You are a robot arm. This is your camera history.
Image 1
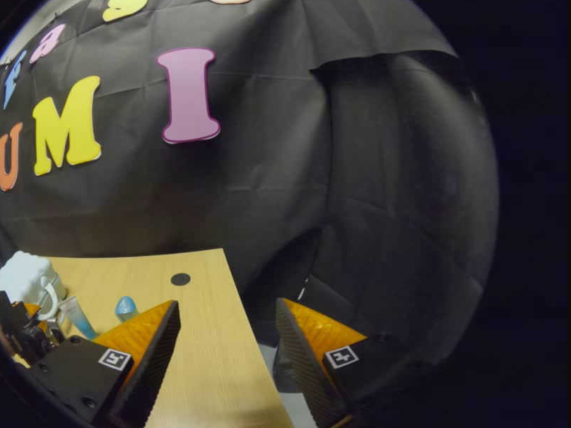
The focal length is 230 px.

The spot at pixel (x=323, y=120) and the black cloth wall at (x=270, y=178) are 28.4 cm apart.
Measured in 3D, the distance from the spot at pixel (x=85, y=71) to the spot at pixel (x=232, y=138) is 55.4 cm.
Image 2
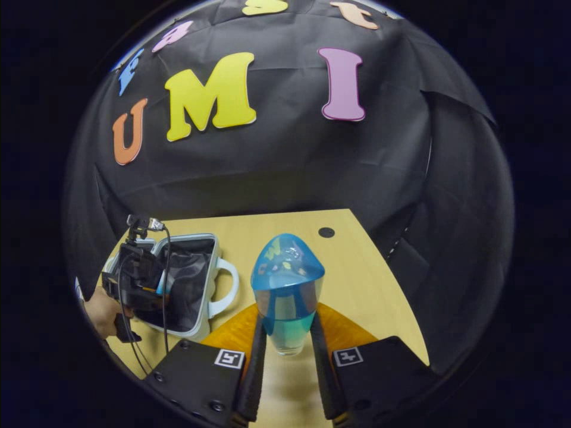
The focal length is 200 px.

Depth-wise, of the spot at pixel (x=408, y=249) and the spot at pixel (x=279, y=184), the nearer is the spot at pixel (x=279, y=184).
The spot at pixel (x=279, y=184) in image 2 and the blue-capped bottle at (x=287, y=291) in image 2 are 60.3 cm apart.
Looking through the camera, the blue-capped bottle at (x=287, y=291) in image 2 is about 7.9 cm away.
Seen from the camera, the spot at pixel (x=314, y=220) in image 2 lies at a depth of 66.5 cm.
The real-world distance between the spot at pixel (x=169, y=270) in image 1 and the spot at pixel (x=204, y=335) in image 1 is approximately 27.7 cm.
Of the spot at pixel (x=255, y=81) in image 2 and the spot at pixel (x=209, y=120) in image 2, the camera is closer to the spot at pixel (x=255, y=81) in image 2.
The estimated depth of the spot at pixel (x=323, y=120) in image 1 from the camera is 65.7 cm.
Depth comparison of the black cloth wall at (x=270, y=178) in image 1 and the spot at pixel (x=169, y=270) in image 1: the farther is the black cloth wall at (x=270, y=178) in image 1.
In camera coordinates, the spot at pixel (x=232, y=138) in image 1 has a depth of 57.2 cm.
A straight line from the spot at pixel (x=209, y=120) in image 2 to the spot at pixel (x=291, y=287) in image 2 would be 64.1 cm long.
